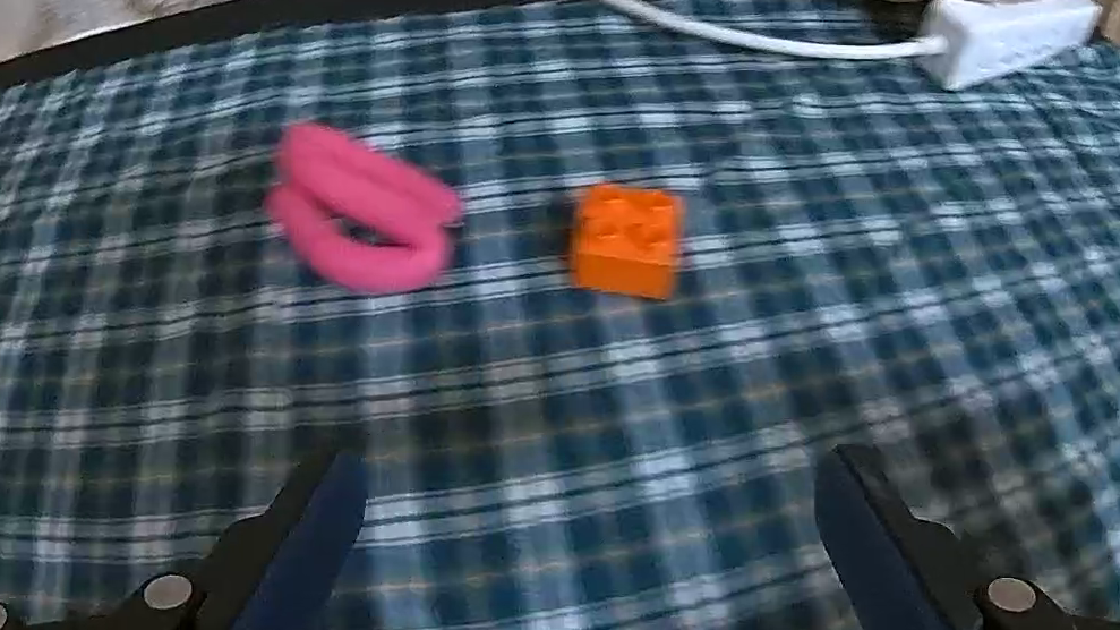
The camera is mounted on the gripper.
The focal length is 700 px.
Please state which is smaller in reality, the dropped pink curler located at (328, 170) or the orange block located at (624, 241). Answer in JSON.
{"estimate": "orange block"}
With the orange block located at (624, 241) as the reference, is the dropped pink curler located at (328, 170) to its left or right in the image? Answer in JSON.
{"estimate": "left"}
